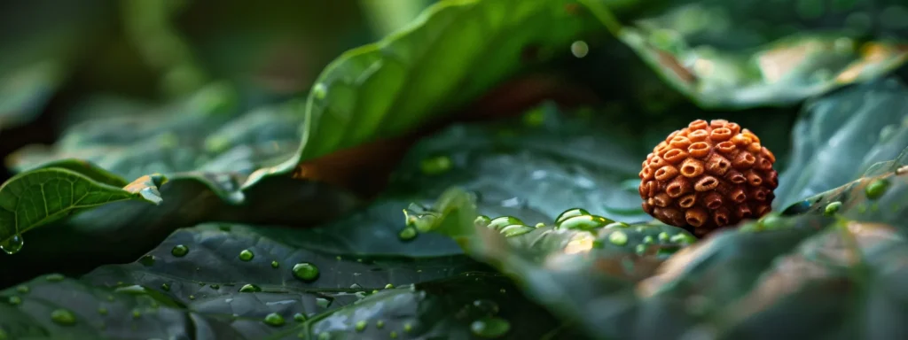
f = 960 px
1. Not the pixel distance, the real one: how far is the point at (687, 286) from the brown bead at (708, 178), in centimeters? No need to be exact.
About 3 centimeters.
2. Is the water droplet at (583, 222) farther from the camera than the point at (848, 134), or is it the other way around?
The point at (848, 134).
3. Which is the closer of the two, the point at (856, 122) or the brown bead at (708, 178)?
The brown bead at (708, 178).
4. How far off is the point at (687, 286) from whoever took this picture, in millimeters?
About 88 millimeters.
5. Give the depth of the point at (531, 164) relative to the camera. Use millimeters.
About 147 millimeters.
